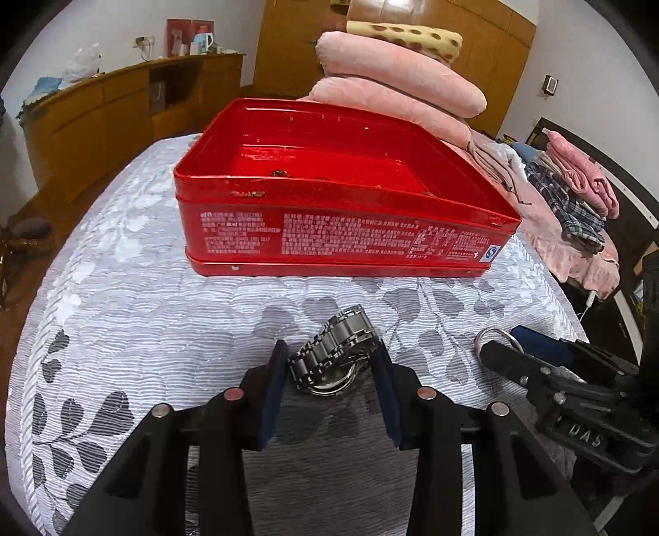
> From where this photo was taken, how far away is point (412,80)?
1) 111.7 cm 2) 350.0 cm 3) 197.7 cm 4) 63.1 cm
4
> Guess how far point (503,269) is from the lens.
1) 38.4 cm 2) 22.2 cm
2
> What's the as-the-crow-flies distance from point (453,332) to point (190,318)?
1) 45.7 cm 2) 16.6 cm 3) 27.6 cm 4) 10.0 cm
2
